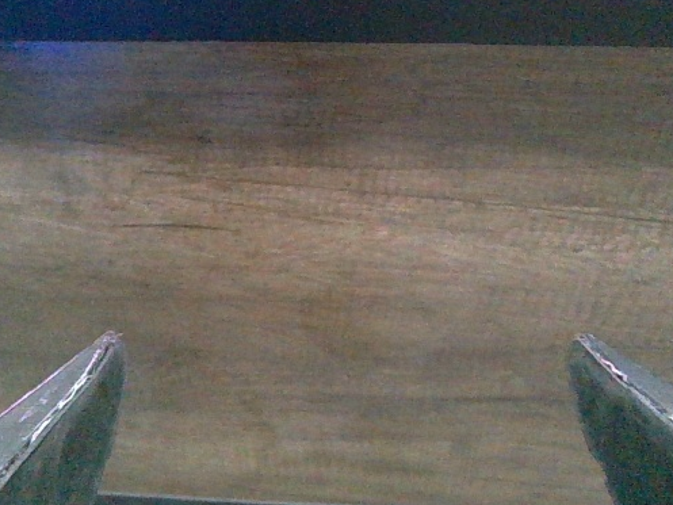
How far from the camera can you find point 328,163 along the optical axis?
32.1 cm

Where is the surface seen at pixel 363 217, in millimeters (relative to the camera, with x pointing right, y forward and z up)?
(16, 340, 22)

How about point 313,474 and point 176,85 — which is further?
point 313,474

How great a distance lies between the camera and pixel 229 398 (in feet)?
1.420

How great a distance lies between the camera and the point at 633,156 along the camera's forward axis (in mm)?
317

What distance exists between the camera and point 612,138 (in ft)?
1.024

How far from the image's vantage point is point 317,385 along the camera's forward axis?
42.1 cm

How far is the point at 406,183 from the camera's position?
0.327 m

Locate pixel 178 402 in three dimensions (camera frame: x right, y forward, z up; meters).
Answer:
(-0.130, 0.437, -0.123)

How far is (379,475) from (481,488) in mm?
86

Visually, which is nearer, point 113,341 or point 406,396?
point 113,341

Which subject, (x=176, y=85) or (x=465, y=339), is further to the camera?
(x=465, y=339)

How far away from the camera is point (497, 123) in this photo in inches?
12.10

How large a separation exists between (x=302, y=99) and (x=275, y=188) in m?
0.059

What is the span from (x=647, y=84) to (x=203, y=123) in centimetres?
24.6

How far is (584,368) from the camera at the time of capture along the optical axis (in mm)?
100

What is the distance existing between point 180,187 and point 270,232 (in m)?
0.063
